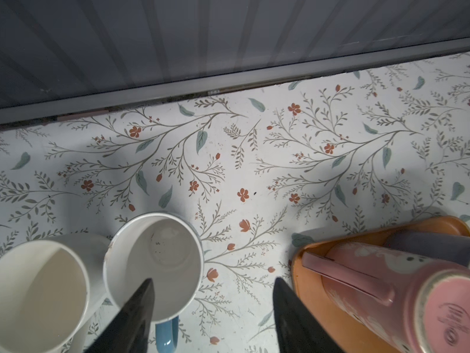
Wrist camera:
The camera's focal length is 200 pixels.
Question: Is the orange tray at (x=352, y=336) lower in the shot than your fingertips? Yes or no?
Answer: yes

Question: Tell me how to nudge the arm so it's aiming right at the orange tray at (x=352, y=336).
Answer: right 18.6 cm, then down 20.5 cm

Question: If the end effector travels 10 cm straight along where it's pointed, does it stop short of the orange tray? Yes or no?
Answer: no

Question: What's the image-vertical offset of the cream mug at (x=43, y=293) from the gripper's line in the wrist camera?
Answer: down 9.3 cm

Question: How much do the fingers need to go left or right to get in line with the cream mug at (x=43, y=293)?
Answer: left 16.3 cm

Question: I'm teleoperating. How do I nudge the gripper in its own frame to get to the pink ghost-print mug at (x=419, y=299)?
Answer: right 16.4 cm, then down 6.3 cm, then forward 3.5 cm

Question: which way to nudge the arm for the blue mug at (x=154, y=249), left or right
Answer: left

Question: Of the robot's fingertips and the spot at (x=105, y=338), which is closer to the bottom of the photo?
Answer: the spot at (x=105, y=338)

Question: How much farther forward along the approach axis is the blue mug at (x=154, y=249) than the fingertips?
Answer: 13.3 cm

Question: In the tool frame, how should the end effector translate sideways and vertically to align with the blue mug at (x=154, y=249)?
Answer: left 7.4 cm, then down 10.9 cm

